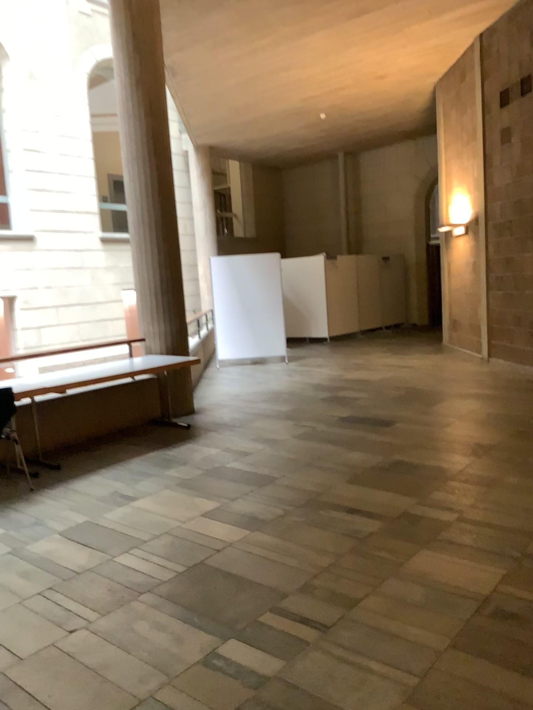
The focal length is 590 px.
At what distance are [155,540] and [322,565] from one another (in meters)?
1.01

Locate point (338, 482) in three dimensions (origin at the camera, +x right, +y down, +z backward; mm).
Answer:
(503, 919, -4207)

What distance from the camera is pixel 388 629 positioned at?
2.43 metres

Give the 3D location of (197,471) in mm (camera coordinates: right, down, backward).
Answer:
(-555, 934, -4676)

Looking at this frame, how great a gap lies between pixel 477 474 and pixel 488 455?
0.44 meters

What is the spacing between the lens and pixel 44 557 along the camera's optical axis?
3314 millimetres

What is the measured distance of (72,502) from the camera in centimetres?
413

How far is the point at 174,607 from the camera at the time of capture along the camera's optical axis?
2.70 meters

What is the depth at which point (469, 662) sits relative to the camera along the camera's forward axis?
2201mm

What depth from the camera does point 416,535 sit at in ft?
10.8

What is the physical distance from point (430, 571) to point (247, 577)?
89cm

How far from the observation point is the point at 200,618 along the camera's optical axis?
8.54 feet

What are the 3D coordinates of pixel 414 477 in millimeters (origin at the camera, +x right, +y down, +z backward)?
(1031, 877, -4195)

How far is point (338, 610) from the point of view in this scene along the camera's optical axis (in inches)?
102

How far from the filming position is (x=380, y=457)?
4.68 metres

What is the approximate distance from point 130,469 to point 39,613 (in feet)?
6.89
